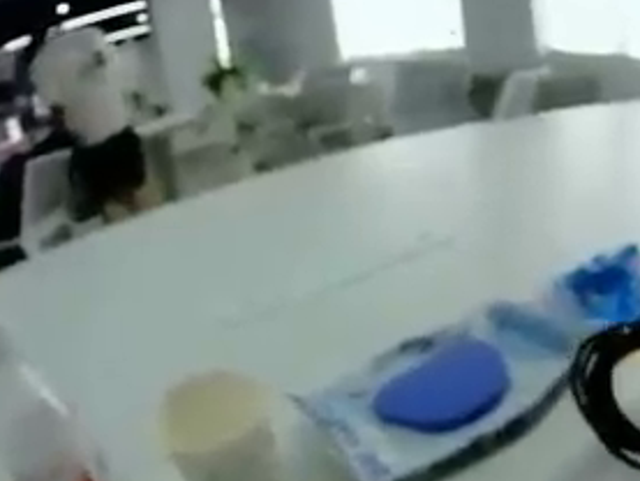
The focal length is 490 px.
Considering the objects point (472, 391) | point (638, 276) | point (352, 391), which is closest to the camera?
point (472, 391)

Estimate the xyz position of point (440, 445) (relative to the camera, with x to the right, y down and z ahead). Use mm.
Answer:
(77, 131, 291)

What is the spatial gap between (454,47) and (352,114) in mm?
1079

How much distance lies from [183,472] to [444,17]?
3612 mm

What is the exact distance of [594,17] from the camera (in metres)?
2.196

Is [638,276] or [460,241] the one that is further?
[460,241]

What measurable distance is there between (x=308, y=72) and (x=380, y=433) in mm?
3107

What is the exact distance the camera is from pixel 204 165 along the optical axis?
297.7cm

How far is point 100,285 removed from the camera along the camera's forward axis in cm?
67.7

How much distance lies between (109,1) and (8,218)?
467.6 centimetres

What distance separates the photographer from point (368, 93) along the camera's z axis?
2834mm

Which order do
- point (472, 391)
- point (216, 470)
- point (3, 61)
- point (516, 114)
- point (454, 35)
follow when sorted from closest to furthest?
point (216, 470) < point (472, 391) < point (516, 114) < point (3, 61) < point (454, 35)

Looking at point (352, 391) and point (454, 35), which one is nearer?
point (352, 391)

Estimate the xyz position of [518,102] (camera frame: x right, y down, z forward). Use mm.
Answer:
(614, -459, 1437)

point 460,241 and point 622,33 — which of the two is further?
point 622,33

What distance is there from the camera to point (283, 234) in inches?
28.19

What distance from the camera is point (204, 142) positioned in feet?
9.680

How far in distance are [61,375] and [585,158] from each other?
974 mm

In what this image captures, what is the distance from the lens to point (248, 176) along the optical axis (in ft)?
10.165

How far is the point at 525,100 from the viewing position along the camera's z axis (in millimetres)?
1474

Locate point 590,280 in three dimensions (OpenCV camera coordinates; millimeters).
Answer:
(248, 30, 403)

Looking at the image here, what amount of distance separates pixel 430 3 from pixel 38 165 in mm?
2831

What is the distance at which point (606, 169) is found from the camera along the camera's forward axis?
810 millimetres
